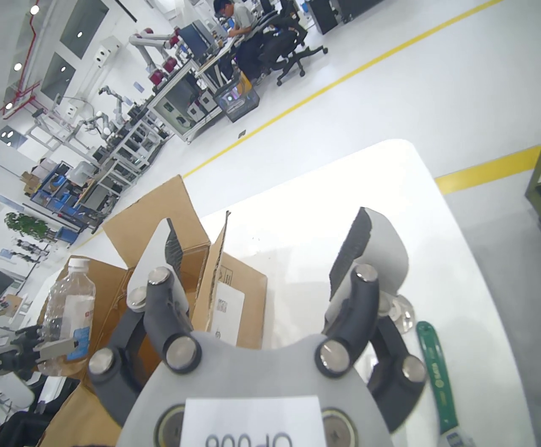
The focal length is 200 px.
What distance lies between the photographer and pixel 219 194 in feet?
6.678

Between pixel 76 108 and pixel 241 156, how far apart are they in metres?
5.823

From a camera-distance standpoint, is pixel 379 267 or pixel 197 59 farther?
pixel 197 59

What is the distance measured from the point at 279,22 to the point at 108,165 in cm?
460.6

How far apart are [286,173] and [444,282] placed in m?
1.405

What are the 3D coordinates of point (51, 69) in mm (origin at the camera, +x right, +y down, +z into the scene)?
(-5051, -3610, 4414)

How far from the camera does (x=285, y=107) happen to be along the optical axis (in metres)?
2.177

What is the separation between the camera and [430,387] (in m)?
0.207

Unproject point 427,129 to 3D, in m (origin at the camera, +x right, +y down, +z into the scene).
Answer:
(0.919, -0.484, 1.039)

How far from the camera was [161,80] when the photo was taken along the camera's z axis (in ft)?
10.604

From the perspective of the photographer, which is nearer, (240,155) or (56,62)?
(240,155)

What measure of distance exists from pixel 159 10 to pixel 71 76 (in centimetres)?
276.9

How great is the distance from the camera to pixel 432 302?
24.5 centimetres

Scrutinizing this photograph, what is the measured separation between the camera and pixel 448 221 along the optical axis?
27.7 cm

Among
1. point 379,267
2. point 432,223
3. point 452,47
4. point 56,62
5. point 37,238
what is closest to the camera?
point 379,267

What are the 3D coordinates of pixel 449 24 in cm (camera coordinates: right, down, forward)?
(146.0, -148.2, 131.2)

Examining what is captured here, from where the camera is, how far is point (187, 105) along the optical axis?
3330 mm

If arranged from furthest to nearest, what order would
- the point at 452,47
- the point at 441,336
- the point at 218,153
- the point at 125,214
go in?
the point at 218,153
the point at 452,47
the point at 125,214
the point at 441,336

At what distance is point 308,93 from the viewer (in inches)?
80.13

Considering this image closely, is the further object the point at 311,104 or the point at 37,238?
the point at 37,238

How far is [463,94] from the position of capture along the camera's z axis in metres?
1.002

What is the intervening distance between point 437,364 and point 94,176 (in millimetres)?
6258

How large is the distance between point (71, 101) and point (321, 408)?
7.527m
